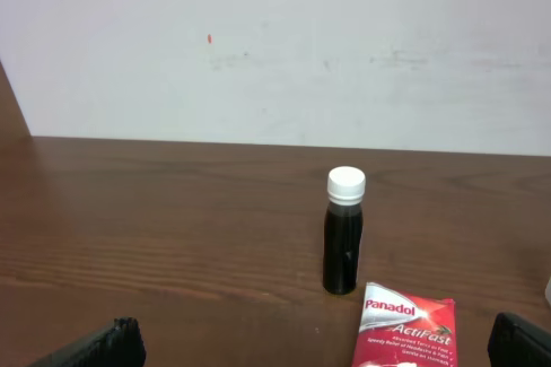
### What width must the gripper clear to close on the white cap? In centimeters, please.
2.8 cm.

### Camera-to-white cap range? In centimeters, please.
28.7 cm.

